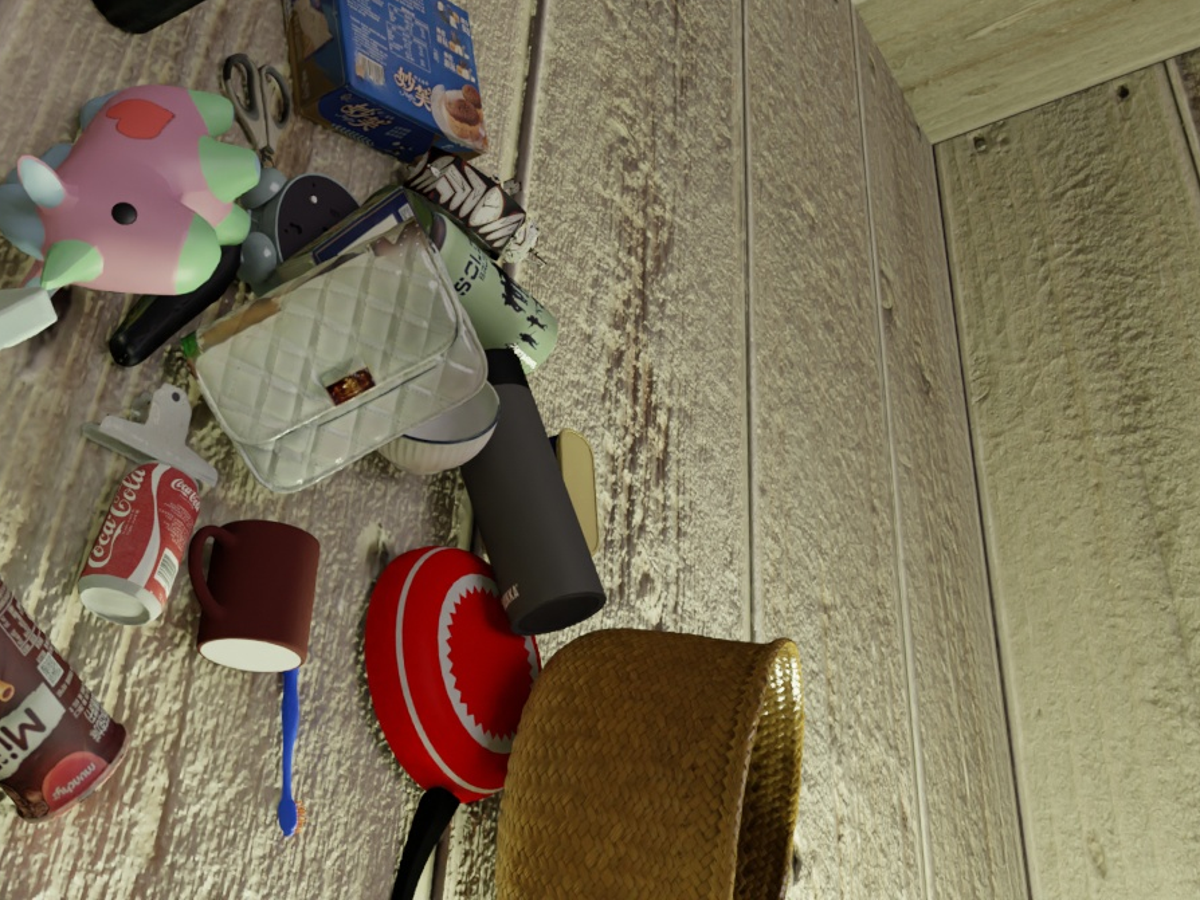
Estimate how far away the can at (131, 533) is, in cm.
77.5
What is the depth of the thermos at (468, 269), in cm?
112.9
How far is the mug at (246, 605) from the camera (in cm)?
81.8
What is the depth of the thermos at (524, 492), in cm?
105.7
